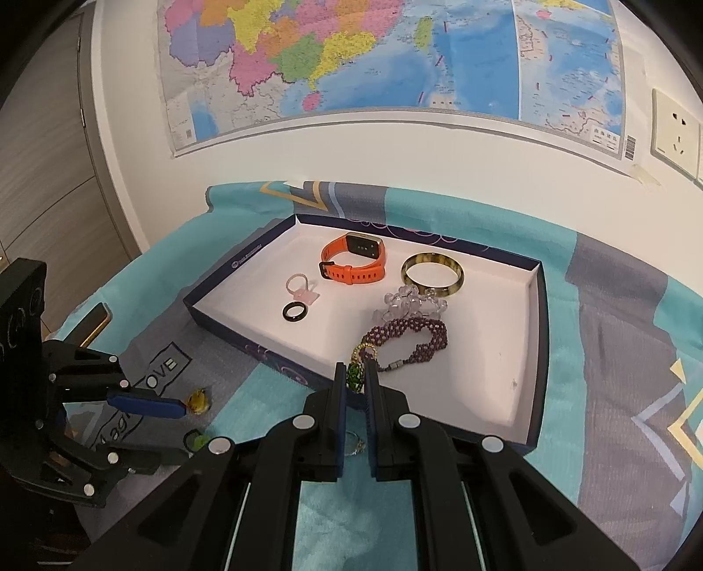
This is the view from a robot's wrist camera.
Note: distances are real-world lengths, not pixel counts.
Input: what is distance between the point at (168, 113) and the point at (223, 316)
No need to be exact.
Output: Roughly 0.65 m.
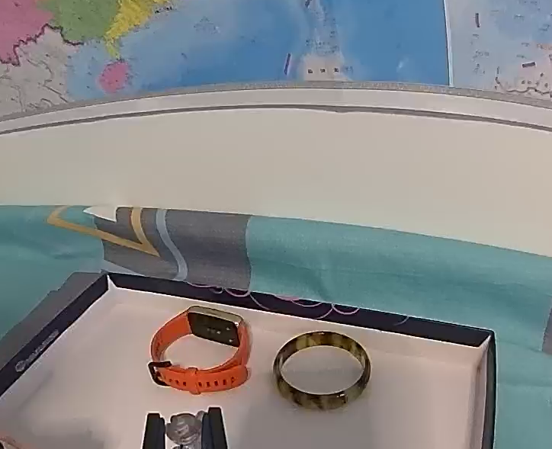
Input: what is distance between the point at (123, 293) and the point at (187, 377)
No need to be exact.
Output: Roughly 0.12 m.
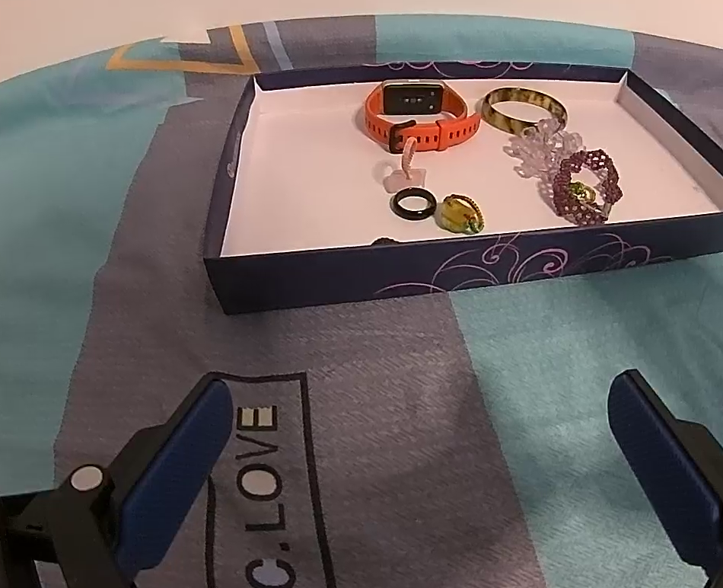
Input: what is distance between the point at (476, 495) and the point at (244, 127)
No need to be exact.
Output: Roughly 0.23 m.
